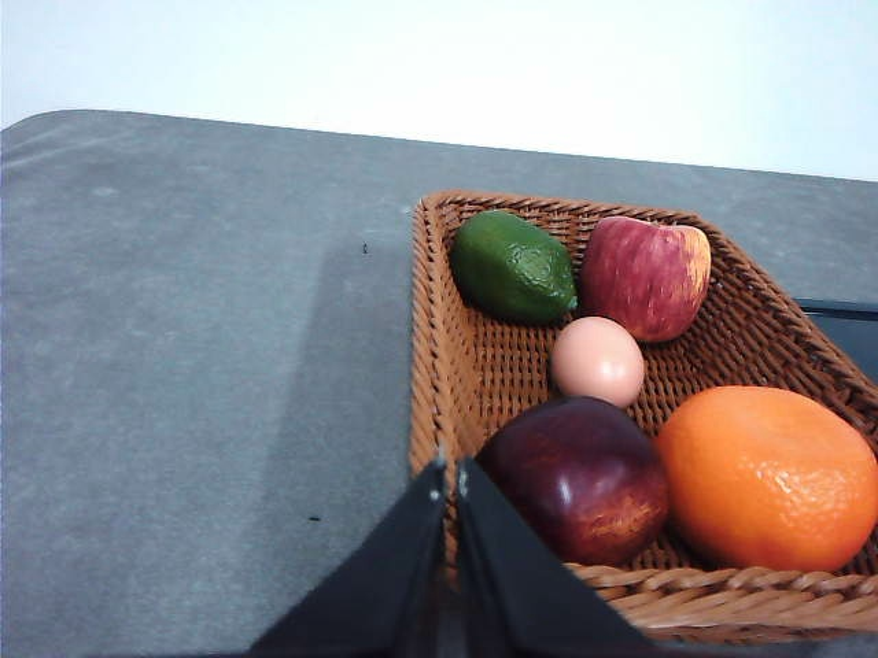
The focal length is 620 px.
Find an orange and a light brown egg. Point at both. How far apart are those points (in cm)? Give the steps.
Orange: pixel (767, 477), depth: about 20.9 cm
Light brown egg: pixel (598, 362), depth: about 28.9 cm
Difference across the image: about 5.1 cm
Depth difference = 28.9 - 20.9 = 8.0 cm
Total distance = sqrt(difference across the image^2 + depth difference^2) = sqrt(5.1^2 + 8.0^2) = 9.5 cm
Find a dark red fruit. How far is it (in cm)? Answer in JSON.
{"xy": [576, 477], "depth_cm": 19.8}
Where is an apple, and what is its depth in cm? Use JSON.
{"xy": [646, 276], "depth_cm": 33.4}
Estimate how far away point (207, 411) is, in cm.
30.1
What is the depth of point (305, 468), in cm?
27.7
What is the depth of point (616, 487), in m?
0.200
